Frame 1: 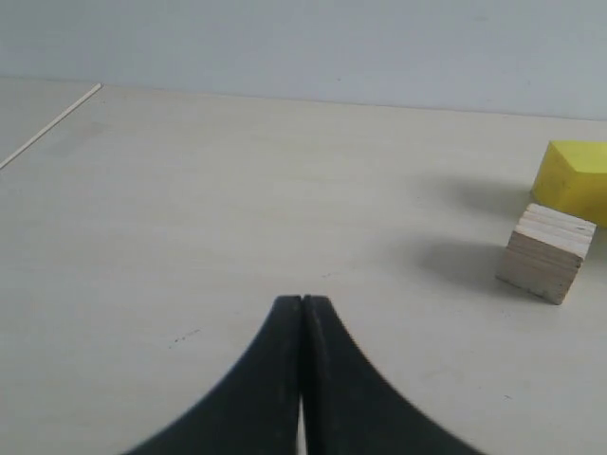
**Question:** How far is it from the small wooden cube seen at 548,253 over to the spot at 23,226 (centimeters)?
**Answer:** 43.6 centimetres or so.

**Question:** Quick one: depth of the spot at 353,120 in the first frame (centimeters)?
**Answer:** Roughly 62.0 centimetres.

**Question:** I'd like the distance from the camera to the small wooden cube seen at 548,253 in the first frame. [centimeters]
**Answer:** Approximately 34.5 centimetres.

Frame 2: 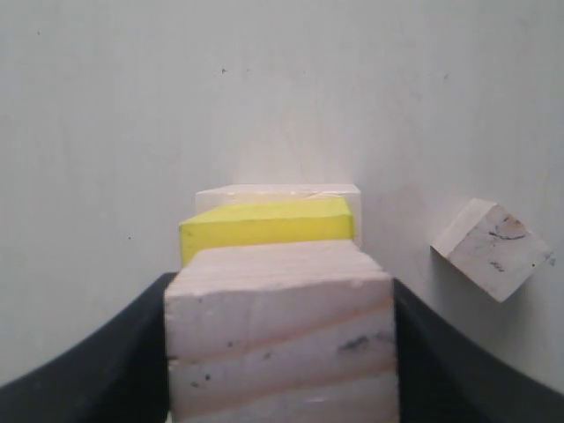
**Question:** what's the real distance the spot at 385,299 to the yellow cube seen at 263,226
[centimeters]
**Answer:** 6.3 centimetres

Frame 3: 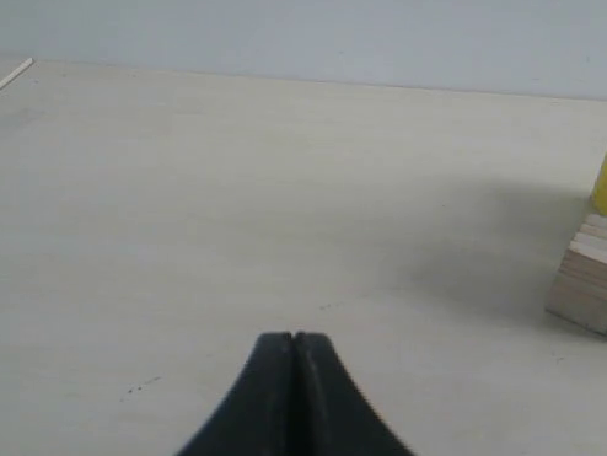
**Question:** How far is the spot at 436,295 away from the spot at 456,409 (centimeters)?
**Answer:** I'd say 8.8 centimetres.

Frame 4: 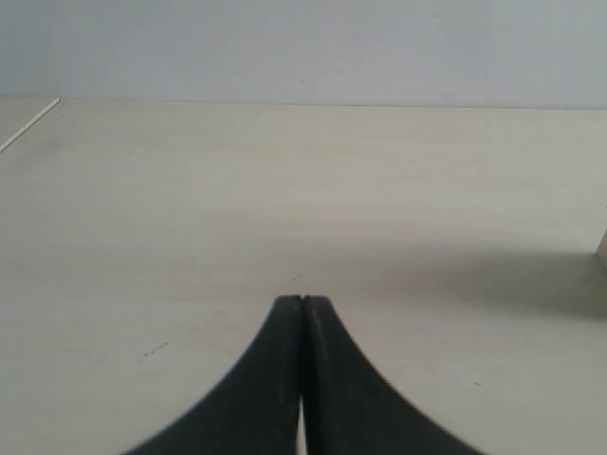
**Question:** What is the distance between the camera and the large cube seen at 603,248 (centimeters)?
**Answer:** About 39.7 centimetres from the camera.

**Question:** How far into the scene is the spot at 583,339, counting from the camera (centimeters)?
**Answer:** It's about 33.3 centimetres away.

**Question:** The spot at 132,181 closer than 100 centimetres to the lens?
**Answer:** yes

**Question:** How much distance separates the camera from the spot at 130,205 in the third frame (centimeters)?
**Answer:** It's 46.2 centimetres away.

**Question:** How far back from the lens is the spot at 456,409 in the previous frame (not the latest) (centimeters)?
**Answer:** Close to 32.3 centimetres.

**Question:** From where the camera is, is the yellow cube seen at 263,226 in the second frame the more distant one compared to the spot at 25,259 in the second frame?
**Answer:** no

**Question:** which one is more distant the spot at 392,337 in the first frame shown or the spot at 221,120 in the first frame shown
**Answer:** It's the spot at 221,120 in the first frame shown.

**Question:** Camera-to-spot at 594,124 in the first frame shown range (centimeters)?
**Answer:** Around 63.0 centimetres.

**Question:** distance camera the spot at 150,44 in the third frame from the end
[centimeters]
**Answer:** I'd say 29.1 centimetres.

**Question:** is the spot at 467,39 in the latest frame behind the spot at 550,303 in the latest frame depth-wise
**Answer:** yes

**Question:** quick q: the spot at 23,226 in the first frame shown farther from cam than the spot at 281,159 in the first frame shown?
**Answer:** no

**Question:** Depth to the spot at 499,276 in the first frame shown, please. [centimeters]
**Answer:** Depth: 38.0 centimetres.

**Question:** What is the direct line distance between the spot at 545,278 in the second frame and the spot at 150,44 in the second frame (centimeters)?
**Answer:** Just about 29.2 centimetres.

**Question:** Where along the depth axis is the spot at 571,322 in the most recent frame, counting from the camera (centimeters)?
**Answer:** About 34.5 centimetres.

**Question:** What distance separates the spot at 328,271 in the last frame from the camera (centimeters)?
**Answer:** It's about 38.7 centimetres away.

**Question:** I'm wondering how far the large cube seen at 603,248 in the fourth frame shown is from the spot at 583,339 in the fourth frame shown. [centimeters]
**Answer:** Estimated: 10.4 centimetres.

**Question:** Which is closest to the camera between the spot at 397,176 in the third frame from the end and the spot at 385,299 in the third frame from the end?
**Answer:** The spot at 385,299 in the third frame from the end sits closer.

